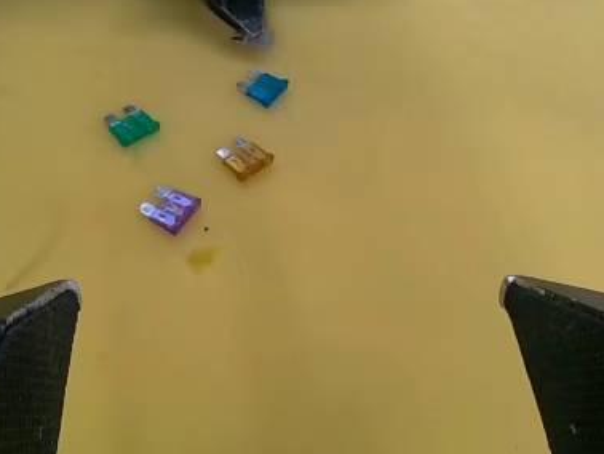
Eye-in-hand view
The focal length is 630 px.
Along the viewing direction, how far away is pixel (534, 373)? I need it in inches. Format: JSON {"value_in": 3.9}
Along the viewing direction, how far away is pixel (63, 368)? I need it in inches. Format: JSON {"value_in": 3.6}
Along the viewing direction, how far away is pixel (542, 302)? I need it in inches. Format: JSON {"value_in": 3.8}
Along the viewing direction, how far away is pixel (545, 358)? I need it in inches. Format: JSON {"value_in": 3.7}
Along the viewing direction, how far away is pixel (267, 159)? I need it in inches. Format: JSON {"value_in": 10.6}
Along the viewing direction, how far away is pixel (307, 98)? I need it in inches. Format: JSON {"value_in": 12.1}
